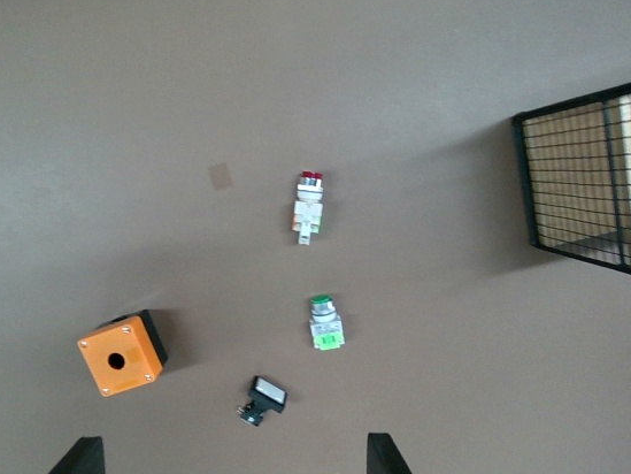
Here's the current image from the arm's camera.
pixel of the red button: <308, 206>
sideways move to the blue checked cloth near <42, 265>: not in this picture
